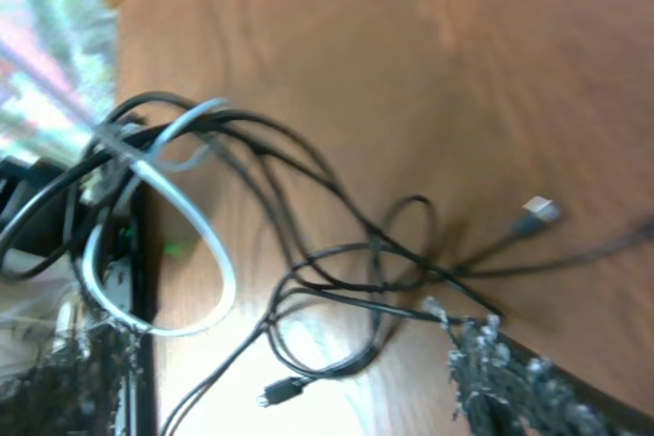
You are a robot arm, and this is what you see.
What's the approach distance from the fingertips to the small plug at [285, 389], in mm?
163
